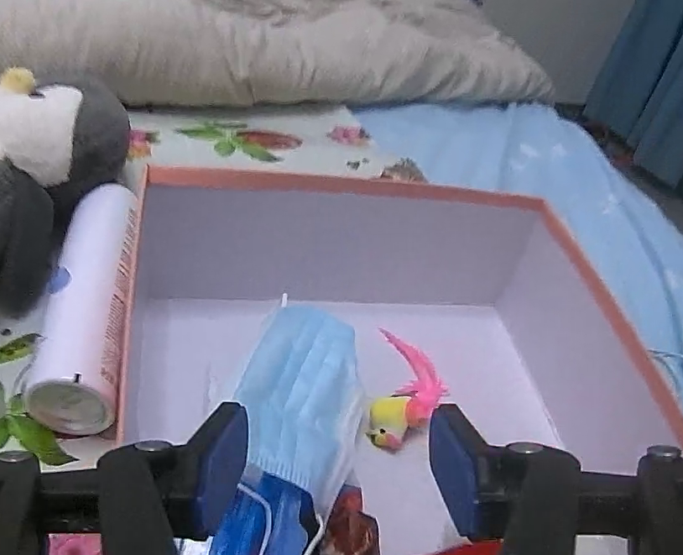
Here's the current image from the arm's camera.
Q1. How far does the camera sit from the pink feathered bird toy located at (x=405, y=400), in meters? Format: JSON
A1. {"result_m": 0.429}

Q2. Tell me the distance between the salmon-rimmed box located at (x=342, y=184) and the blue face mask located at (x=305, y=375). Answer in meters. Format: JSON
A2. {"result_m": 0.143}

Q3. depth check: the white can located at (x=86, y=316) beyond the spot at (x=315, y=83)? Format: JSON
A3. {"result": false}

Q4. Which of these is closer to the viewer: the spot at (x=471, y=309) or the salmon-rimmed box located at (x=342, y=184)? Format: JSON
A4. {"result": "salmon-rimmed box located at (x=342, y=184)"}

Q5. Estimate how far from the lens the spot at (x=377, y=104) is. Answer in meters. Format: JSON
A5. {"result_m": 0.812}

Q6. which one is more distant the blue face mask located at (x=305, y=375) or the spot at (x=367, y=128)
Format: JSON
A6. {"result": "spot at (x=367, y=128)"}

